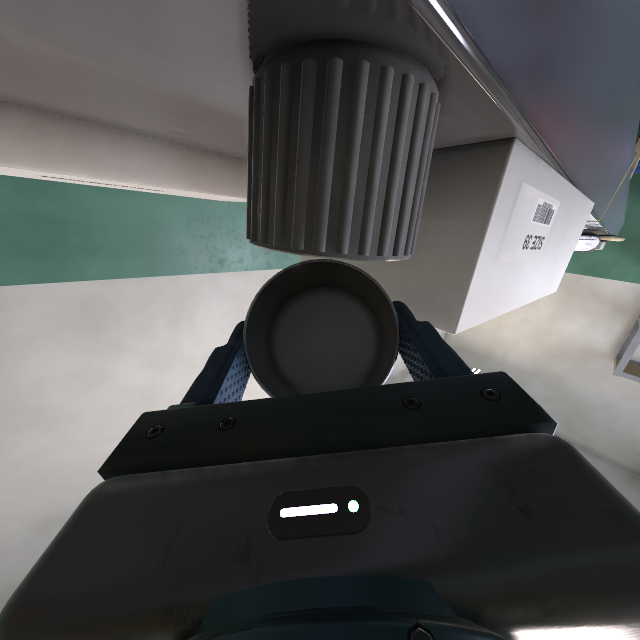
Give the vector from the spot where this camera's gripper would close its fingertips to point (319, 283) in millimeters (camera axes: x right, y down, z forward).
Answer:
(-1, -28, 11)

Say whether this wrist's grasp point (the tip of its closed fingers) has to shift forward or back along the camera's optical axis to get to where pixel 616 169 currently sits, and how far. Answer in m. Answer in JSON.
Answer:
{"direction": "forward", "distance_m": 0.222}

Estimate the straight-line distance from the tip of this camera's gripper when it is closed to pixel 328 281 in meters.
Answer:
0.030

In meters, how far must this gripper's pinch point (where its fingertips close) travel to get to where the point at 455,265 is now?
0.097

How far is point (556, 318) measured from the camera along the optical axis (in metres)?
2.630

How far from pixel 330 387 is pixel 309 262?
0.267ft

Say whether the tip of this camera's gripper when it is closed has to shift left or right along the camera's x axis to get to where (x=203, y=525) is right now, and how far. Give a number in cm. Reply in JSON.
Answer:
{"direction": "left", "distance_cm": 2.3}

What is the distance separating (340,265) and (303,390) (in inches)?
3.31

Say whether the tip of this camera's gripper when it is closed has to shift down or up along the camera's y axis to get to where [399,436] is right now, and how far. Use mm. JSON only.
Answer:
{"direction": "down", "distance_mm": 24}

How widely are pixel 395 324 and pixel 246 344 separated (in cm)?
8.1

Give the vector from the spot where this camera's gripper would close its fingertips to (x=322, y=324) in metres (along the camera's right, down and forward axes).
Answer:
(0.001, 0.000, 0.012)

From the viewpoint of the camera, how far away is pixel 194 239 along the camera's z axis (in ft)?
3.549

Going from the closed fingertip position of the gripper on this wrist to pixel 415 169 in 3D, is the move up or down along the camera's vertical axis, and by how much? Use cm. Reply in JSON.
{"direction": "up", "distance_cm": 5.8}

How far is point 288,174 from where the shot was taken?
3.49 inches

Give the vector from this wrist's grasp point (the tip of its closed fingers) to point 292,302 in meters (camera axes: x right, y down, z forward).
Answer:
(-0.020, -0.015, 0.016)

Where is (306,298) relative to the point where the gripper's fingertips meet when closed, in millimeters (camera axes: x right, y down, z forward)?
(-10, -18, 16)

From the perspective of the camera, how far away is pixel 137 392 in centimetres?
113.6

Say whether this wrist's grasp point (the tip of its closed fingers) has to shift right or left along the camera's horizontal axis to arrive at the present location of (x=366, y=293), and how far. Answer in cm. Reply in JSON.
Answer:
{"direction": "right", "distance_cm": 2.9}

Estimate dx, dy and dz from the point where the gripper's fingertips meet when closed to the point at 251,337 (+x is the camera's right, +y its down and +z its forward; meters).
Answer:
(-0.040, 0.007, -0.018)

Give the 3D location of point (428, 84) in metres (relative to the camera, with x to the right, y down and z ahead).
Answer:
(0.035, -0.077, 0.083)
